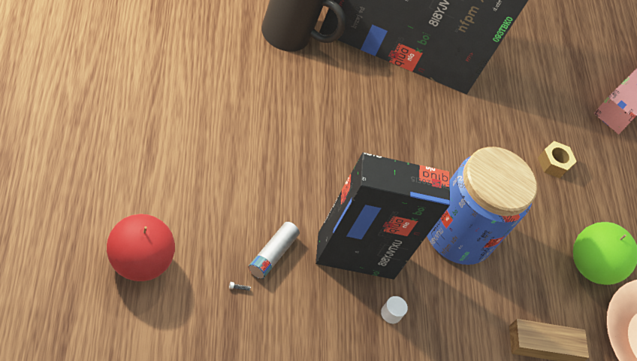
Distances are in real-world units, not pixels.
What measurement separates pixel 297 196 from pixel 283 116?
114 mm

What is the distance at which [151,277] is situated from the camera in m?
0.915

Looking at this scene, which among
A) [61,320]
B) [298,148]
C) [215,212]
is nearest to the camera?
[61,320]

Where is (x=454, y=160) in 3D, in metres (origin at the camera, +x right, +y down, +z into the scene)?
(0.170, -0.025, 1.143)

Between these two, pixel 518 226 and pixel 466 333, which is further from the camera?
pixel 518 226

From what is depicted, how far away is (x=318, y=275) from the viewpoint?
1.001 m

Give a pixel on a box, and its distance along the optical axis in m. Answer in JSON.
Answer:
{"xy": [382, 216], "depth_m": 0.918}

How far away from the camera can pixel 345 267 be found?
1.009 metres

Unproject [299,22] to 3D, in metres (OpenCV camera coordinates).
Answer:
(-0.023, -0.193, 1.122)

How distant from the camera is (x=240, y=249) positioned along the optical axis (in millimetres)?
993

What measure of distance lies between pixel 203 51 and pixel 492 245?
0.422m

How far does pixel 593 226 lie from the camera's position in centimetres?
107.9

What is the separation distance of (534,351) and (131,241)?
45.4 centimetres

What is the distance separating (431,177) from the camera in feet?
2.967

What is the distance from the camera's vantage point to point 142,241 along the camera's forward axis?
0.897 metres

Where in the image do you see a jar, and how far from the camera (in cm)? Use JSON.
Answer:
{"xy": [484, 204], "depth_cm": 96.6}

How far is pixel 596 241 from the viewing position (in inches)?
41.61

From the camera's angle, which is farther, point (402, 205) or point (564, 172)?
point (564, 172)

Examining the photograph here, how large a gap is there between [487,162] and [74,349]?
0.468 metres
